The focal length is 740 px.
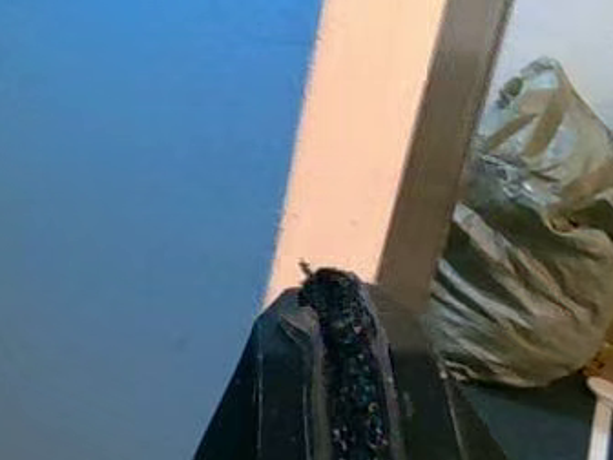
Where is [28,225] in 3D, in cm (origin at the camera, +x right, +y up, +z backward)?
(-11.5, 0.2, -29.4)

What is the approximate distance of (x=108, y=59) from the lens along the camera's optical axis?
0.826ft

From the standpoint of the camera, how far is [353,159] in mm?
253

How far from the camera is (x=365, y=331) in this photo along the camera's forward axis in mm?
83

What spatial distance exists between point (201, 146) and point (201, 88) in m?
0.020

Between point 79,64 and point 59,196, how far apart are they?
54 mm

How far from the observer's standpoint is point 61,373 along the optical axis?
314mm

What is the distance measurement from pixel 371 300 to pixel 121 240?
20.3 cm

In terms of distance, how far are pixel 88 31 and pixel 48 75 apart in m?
0.027

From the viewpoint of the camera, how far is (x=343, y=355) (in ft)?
0.266

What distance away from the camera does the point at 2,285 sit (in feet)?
1.024

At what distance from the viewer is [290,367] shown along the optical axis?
0.081m

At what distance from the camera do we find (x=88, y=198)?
27.6 cm

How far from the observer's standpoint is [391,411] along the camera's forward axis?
0.247ft

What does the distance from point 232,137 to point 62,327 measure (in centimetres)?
12.4

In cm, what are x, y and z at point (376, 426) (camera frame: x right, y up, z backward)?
(0.7, -1.9, -7.4)

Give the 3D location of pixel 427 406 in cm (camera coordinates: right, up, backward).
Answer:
(1.2, -1.8, -7.7)
